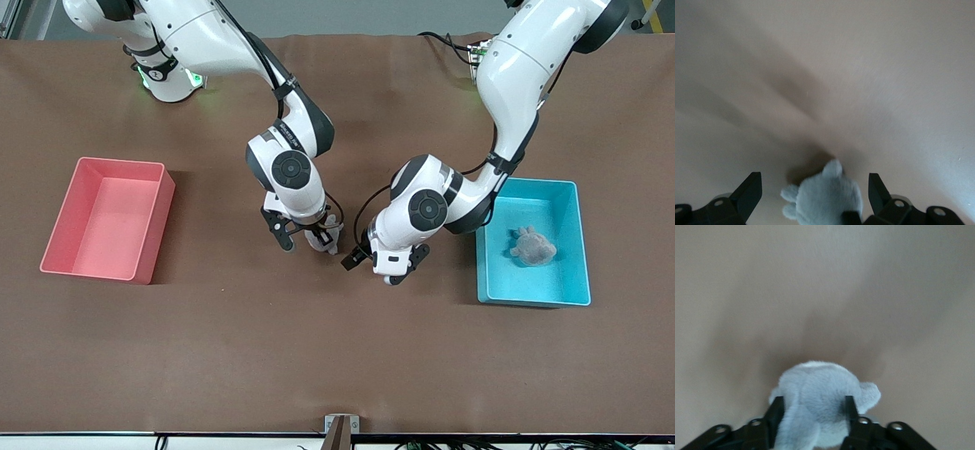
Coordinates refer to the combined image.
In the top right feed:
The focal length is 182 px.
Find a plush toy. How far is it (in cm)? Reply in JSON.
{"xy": [825, 197], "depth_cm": 19.8}
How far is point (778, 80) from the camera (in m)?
0.191
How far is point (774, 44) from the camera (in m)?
0.175
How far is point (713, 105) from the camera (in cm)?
19.3
